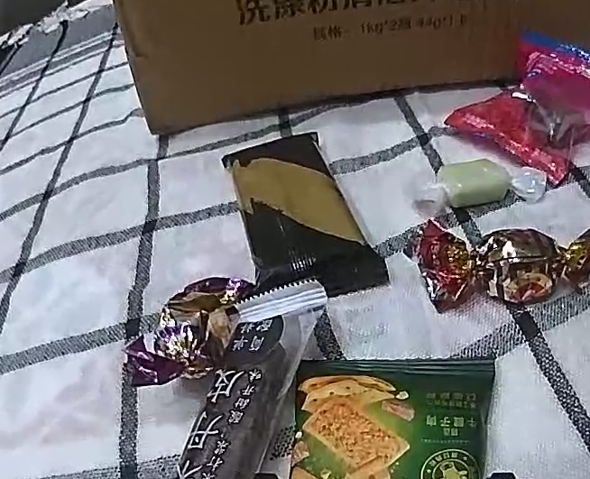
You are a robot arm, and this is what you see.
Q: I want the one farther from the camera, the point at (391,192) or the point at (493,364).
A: the point at (391,192)
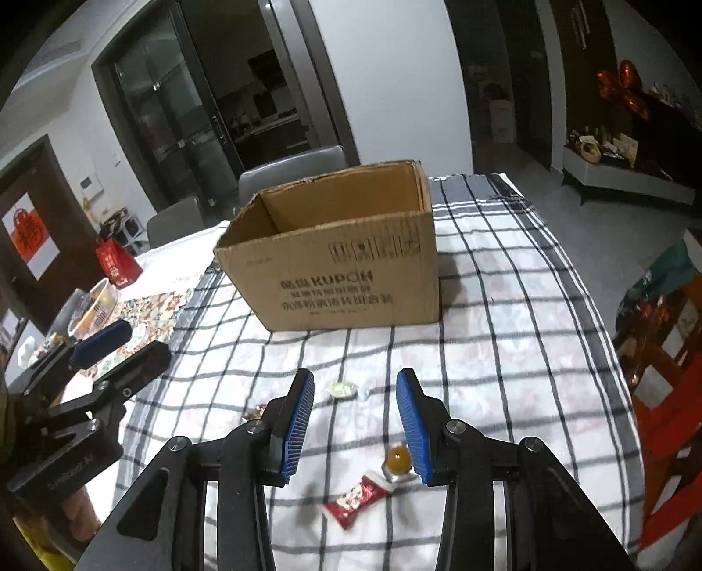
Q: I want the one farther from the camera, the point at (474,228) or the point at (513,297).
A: the point at (474,228)
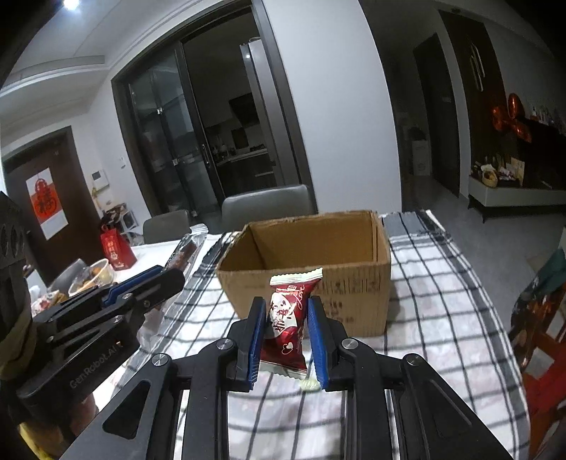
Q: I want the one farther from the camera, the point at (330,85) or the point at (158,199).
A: the point at (158,199)
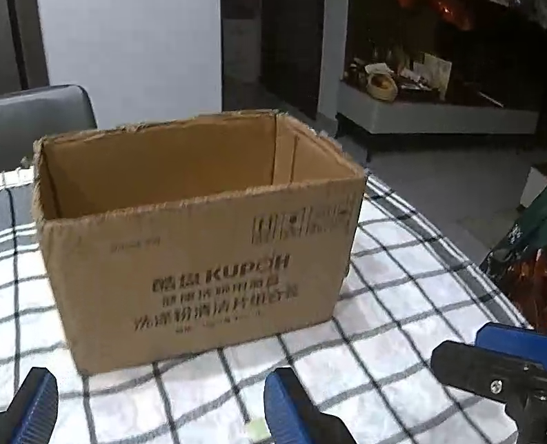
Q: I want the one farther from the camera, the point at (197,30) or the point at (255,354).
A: the point at (197,30)
